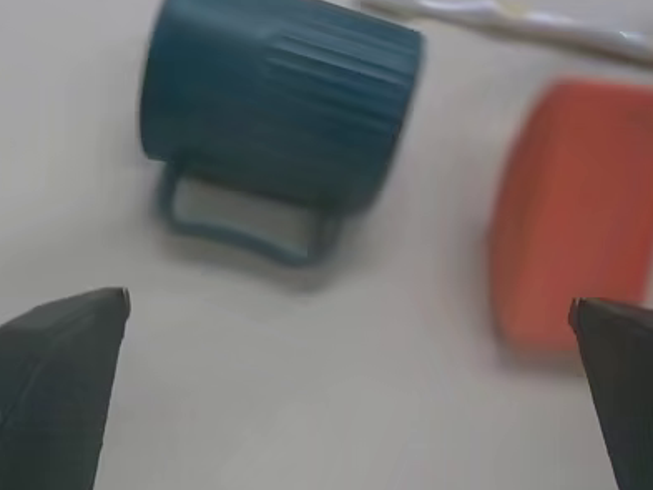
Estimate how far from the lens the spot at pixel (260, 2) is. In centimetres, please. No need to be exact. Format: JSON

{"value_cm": 22}

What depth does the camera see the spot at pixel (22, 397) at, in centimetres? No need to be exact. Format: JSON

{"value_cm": 6}

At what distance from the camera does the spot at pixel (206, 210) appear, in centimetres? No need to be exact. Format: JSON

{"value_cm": 25}

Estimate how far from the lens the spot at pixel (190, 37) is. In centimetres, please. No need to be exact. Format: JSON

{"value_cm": 22}

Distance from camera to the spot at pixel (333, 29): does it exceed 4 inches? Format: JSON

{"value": true}

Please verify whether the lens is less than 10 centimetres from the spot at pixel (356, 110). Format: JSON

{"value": false}

